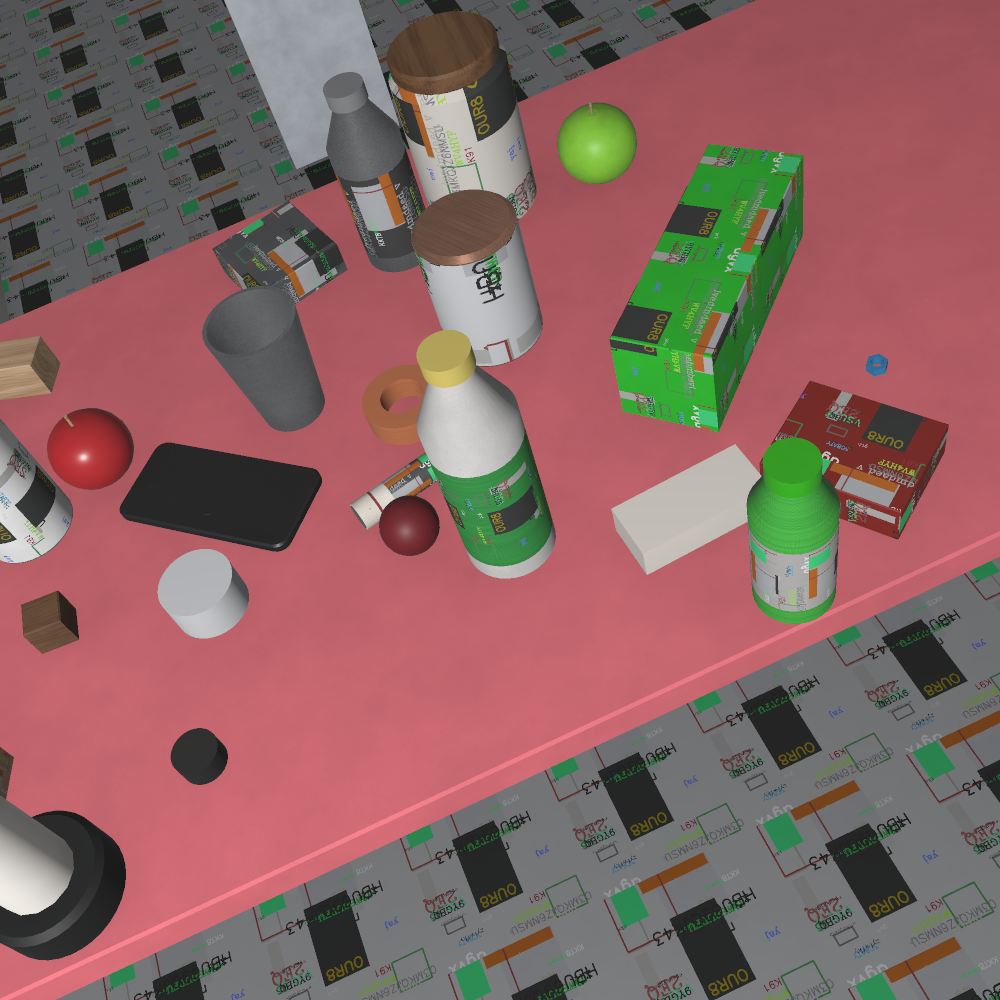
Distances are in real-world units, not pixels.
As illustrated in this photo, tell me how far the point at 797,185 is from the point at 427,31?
294 mm

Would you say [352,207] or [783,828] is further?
[783,828]

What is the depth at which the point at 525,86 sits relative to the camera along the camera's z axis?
226.2 centimetres

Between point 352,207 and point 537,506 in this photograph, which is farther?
point 352,207

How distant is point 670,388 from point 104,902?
1.518 feet

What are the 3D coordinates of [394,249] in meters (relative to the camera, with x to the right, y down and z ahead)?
(-0.083, -0.198, 0.930)

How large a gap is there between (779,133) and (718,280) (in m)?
0.254

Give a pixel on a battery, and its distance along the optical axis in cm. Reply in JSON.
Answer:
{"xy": [394, 489], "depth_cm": 79.4}

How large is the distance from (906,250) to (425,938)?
0.932 meters

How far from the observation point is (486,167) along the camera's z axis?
2.937 feet

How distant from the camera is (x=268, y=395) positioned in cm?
83.1

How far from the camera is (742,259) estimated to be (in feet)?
2.539

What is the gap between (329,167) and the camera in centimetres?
224.1

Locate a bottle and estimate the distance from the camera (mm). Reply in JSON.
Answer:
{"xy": [373, 173], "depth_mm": 871}

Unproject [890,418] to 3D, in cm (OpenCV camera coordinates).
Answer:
(24.3, -5.1, 73.2)

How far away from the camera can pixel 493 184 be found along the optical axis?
35.79 inches

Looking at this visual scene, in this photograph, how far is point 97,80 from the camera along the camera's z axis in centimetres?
259.6

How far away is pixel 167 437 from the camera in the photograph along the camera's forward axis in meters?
0.894

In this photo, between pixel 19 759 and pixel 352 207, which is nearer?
pixel 19 759
